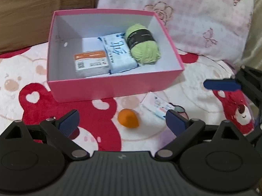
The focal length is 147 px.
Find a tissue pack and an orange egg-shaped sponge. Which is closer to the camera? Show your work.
Tissue pack: at (118, 53), depth ≈ 38.9 cm
Orange egg-shaped sponge: at (128, 118), depth ≈ 30.3 cm
Compare the depths: 30.3 < 38.9
Closer to the camera: orange egg-shaped sponge
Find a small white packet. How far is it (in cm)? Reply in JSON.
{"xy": [157, 106], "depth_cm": 34.1}
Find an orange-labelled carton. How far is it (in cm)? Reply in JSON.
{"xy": [91, 64], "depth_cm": 34.3}
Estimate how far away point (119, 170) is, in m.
0.047
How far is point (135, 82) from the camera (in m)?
0.297
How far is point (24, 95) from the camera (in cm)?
29.9
